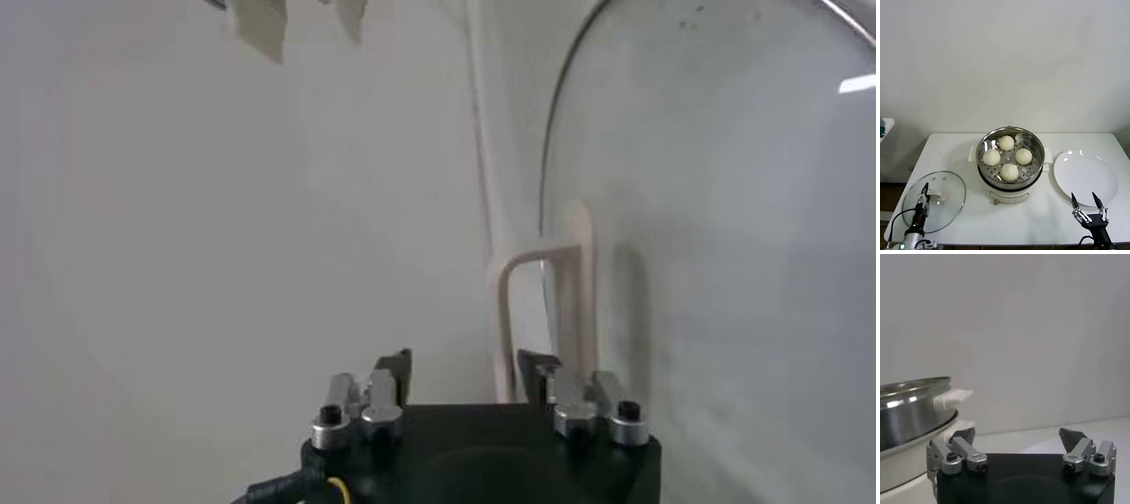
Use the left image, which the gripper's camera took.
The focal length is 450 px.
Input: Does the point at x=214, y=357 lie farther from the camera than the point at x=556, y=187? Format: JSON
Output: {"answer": true}
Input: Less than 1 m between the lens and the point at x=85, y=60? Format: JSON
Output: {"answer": true}
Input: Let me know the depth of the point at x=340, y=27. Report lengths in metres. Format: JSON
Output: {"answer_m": 0.573}
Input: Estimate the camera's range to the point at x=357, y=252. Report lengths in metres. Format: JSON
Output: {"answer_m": 0.618}
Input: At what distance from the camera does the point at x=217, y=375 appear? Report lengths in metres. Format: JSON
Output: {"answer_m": 0.628}
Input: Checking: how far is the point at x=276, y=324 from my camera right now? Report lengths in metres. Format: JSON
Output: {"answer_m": 0.624}
